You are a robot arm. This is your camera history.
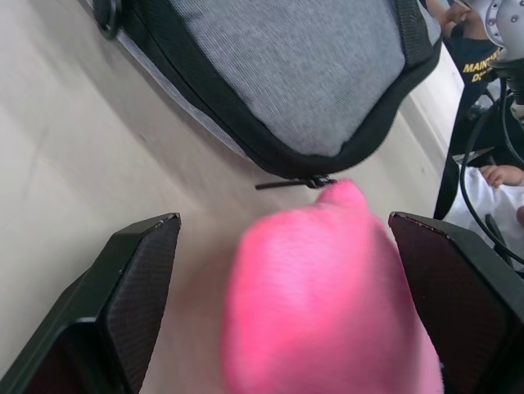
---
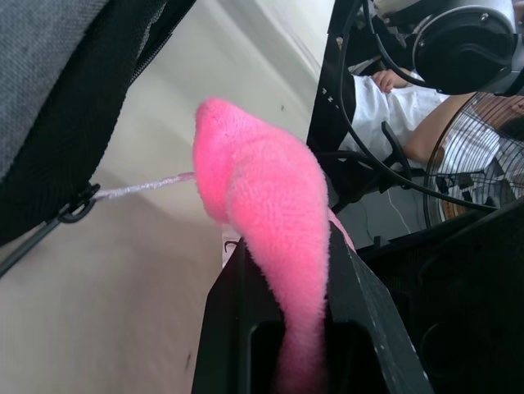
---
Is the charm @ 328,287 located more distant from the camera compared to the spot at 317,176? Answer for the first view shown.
nope
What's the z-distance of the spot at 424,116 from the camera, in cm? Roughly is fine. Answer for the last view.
113 cm, roughly.
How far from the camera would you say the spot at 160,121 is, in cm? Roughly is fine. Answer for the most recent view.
About 16 cm.
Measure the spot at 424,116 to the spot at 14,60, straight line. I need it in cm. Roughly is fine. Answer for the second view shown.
Roughly 126 cm.
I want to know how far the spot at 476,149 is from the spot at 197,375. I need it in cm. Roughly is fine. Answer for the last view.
Around 128 cm, point to point.
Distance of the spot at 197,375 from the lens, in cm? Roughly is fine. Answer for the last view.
It's roughly 5 cm from the lens.
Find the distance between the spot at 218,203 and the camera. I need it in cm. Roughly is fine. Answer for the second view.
Close to 7 cm.
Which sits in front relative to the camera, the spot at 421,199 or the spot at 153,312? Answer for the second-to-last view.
The spot at 153,312 is in front.
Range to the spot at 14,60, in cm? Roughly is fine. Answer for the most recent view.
7 cm from the camera.
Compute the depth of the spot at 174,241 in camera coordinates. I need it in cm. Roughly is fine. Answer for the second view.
Approximately 15 cm.
